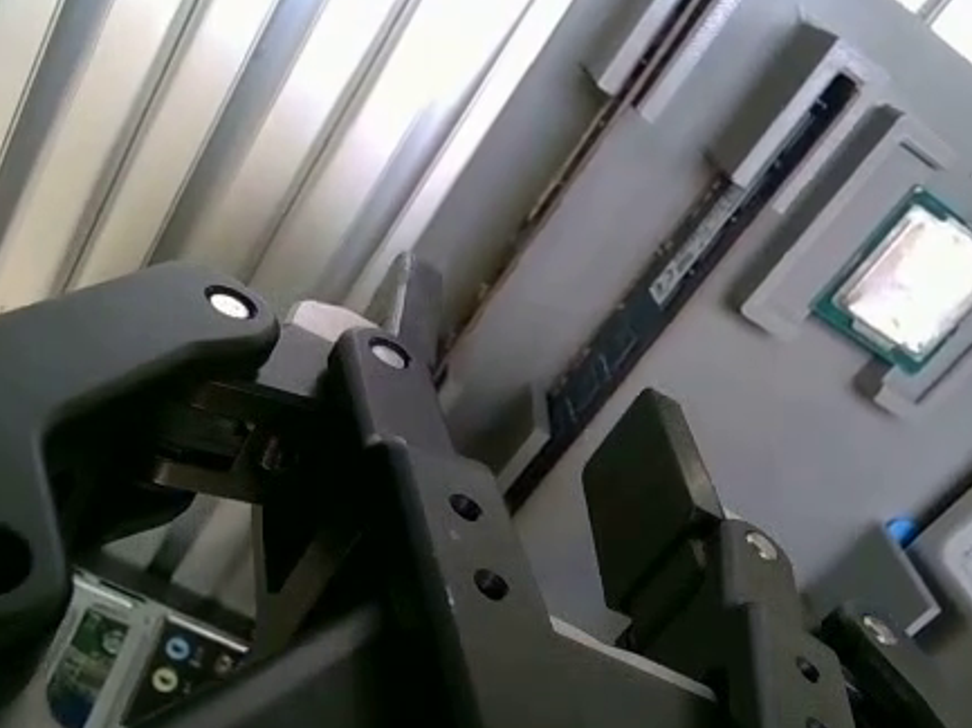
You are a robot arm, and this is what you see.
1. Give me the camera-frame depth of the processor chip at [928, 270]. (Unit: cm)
Approximately 21 centimetres.
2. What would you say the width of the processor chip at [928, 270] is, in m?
Approximately 0.04 metres.
